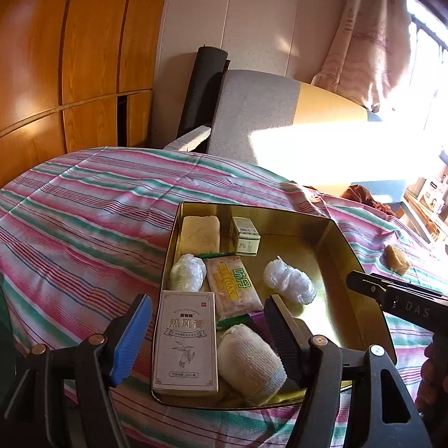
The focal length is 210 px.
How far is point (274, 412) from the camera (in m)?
0.156
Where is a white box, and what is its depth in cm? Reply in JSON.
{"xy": [186, 341], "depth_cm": 16.3}
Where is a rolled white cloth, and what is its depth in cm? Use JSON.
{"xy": [250, 362], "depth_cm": 15.7}
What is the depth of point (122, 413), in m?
0.144
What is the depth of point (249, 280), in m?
0.260
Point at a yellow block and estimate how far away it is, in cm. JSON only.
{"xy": [200, 234], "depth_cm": 29.3}
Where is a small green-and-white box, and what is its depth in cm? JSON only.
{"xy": [245, 236], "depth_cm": 28.2}
